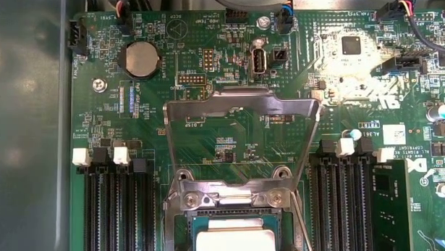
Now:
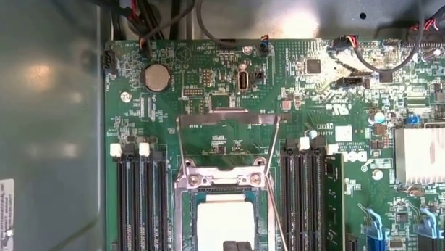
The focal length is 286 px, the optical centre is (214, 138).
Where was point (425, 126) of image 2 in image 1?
out of view
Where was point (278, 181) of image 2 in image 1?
[307, 201]
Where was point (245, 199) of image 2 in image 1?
[263, 226]
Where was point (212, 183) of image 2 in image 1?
[217, 203]
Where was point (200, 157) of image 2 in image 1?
[200, 167]
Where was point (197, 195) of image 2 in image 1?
[197, 220]
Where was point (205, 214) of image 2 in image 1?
[207, 247]
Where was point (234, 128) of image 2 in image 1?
[246, 127]
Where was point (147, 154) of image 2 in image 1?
[125, 163]
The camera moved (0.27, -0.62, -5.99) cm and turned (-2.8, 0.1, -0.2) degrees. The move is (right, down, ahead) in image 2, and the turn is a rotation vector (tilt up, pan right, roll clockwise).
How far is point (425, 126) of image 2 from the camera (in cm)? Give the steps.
Same point in image 1: out of view, so can't triangulate
Estimated depth ≈ 22.3 cm
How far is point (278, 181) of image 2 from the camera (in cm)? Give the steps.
Same point in image 1: (307, 201)
Lens distortion: small
Corrected for the turn = (307, 201) rotated by (2.8, -0.1, 0.2) degrees = (305, 187)
Shift in x = 305 - 278 = 27 px
Pixels from centre = 305 - 214 = 91 px
Depth = (focal length * move right - pixels from centre * move ahead) / shift = (286 * 0.27 - 91 * (-5.99)) / 27 = (77.22 - (-545.09)) / 27 = 622.31 / 27 = 23.0 cm
